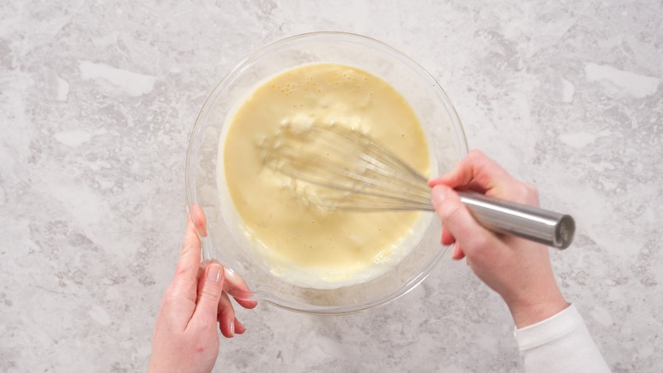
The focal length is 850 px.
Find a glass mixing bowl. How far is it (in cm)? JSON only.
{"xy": [229, 221], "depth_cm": 74.3}
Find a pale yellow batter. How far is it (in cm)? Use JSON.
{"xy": [274, 190], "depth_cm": 72.7}
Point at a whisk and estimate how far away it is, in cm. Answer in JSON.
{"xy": [390, 183], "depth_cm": 70.0}
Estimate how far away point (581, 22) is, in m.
0.76
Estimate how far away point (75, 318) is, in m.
0.76
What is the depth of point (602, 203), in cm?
76.3
